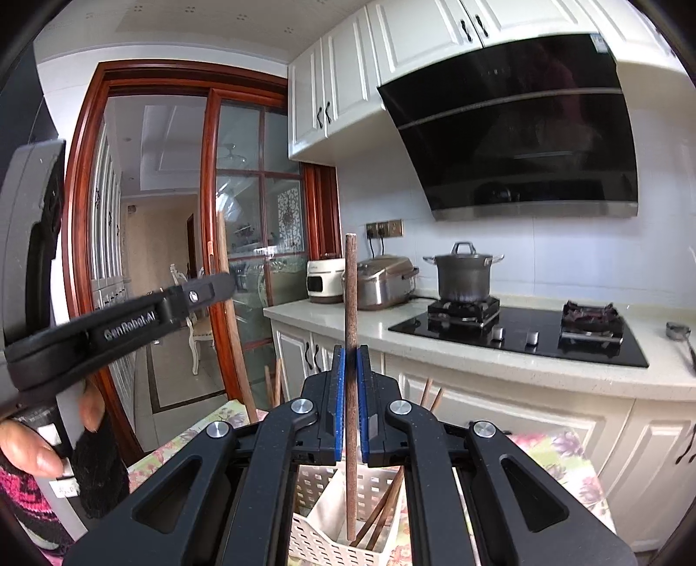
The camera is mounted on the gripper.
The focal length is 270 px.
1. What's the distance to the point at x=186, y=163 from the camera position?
11.2 ft
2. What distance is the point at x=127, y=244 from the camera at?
12.7 ft
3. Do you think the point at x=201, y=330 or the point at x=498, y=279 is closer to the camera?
the point at x=498, y=279
